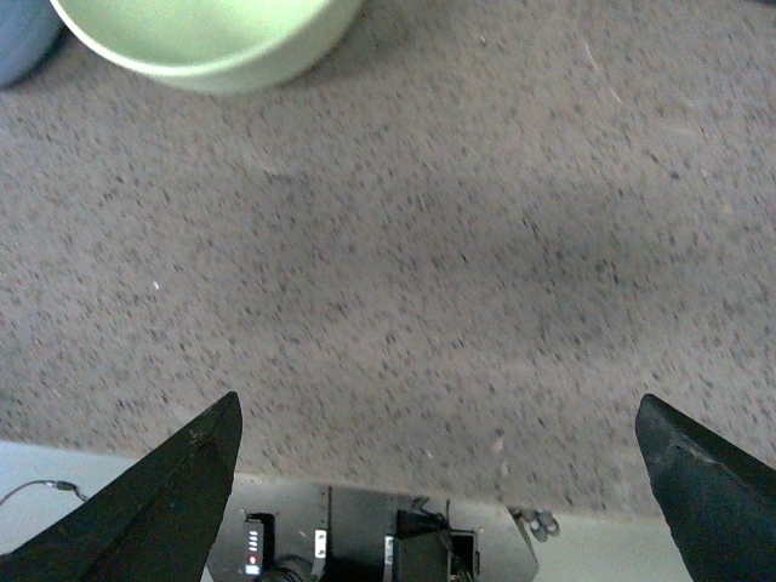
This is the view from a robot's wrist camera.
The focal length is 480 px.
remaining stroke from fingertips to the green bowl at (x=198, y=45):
7.1 inches.
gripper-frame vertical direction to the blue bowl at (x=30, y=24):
Up.
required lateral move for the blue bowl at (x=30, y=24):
Left.
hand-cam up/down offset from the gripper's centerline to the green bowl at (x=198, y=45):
Up 2.3 inches.
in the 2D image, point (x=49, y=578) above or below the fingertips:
Below.
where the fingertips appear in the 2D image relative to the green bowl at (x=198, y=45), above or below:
Below.
